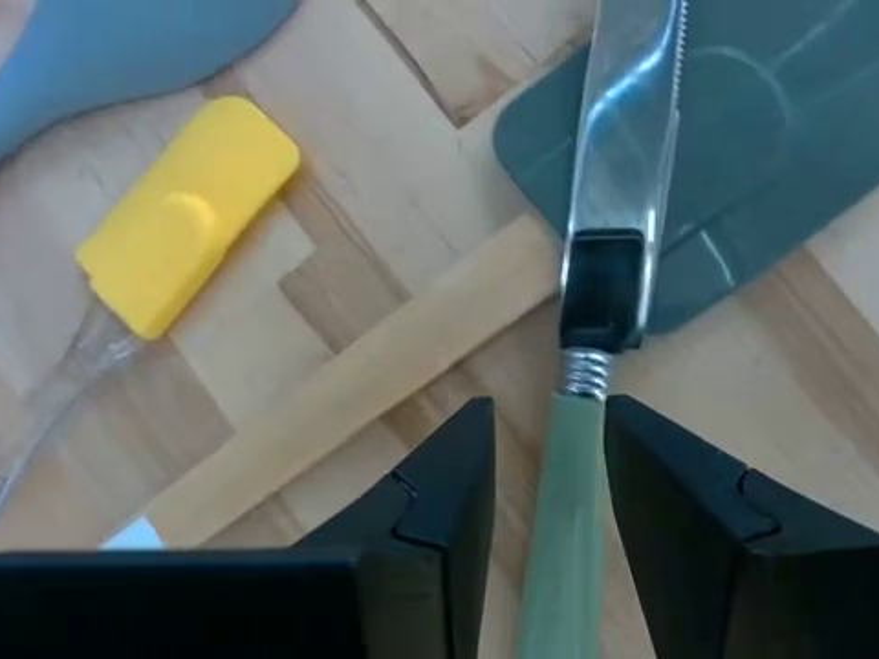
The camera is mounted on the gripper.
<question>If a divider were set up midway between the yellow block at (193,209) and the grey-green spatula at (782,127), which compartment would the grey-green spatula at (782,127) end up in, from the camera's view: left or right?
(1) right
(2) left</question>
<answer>(1)</answer>
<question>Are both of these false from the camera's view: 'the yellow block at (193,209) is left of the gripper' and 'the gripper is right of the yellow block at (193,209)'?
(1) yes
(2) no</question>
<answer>(2)</answer>
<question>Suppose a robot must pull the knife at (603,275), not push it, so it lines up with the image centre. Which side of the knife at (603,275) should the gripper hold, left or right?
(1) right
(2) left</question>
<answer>(2)</answer>
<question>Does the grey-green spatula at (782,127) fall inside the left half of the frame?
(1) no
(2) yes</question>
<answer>(1)</answer>
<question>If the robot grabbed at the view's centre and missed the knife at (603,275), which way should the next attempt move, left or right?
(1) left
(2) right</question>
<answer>(2)</answer>
